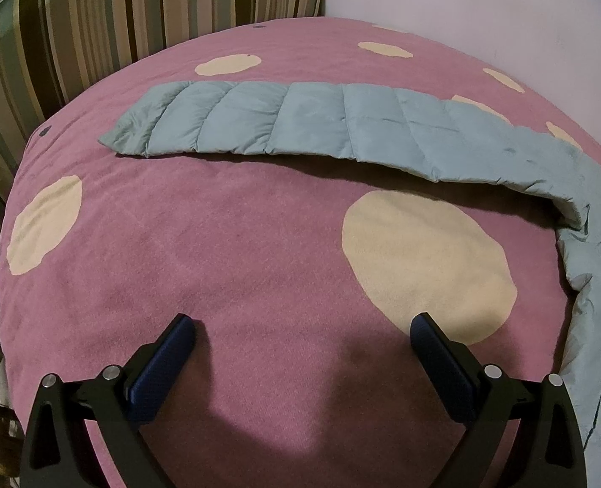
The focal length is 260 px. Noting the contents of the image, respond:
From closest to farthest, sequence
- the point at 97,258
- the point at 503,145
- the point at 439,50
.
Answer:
the point at 97,258
the point at 503,145
the point at 439,50

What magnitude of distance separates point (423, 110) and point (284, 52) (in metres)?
0.271

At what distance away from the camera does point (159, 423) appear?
7.8cm

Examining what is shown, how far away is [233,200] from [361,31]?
2.114 feet

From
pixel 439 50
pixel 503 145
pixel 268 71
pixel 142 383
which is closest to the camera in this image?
pixel 142 383

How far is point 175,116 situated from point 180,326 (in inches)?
6.90

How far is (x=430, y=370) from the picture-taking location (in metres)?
0.084

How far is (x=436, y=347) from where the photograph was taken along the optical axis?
0.268ft

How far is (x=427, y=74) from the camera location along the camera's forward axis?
302 millimetres

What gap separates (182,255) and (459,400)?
134mm

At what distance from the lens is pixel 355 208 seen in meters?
0.144

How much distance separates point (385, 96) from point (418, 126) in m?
0.056

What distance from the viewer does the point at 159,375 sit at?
72mm

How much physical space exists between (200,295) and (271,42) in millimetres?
490

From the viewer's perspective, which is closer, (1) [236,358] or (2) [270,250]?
(1) [236,358]

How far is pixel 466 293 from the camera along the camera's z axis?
0.369ft

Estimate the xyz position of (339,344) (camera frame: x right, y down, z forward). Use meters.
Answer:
(0.016, 0.041, 0.101)

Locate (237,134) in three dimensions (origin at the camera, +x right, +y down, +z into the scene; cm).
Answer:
(-4.3, -7.5, 16.6)

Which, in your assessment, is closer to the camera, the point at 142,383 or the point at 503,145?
the point at 142,383

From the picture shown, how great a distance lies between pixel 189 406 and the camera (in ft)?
0.275

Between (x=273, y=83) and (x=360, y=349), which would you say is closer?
(x=360, y=349)

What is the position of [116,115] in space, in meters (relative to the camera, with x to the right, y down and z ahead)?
(-0.223, -0.156, 0.231)

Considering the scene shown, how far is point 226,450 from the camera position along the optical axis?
7.5 centimetres
